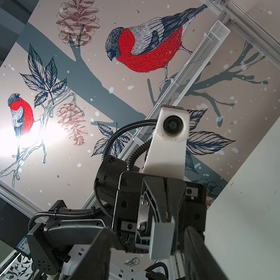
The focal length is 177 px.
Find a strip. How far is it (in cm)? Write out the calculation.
Position in the image: (161, 238)
Edges: (159, 259), (163, 222)
Size in the image = √((163 - 159)² + (259 - 222)²) = 37 px
Physical size ≈ 2.4 cm
Depth = focal length × physical size / size in the image = 177 × 2.4 / 37 = 11.5 cm
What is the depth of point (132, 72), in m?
0.677
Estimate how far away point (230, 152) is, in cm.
70.4
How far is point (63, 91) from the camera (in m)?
0.686
